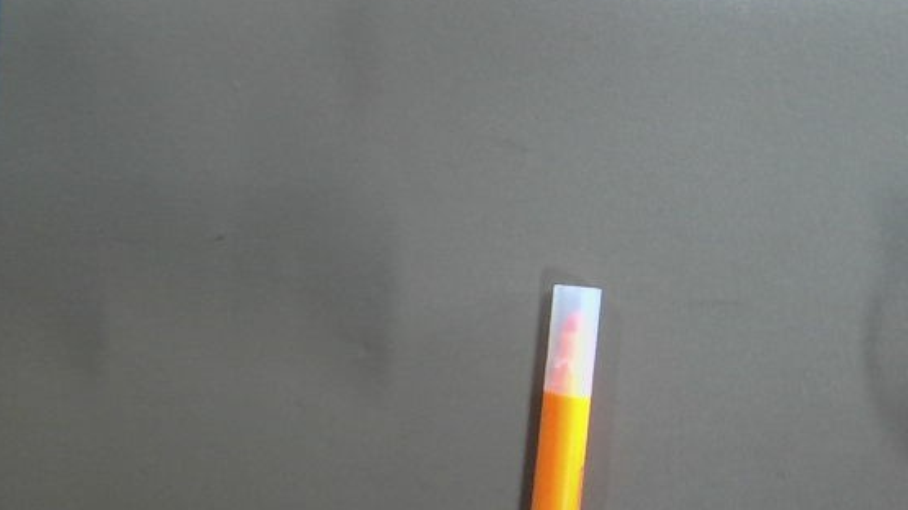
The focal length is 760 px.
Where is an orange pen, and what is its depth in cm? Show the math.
Location: (575, 306)
Edge pixels: (536, 462), (583, 467)
Apparent size = sqrt((583 - 536)**2 + (467 - 462)**2) = 47 px
Physical size ~ 1.5 cm
Depth = focal length * physical size / apparent size = 760 * 1.5 / 47 = 24.3 cm
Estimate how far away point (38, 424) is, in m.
0.265
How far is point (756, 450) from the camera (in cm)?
25.8
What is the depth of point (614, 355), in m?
0.261
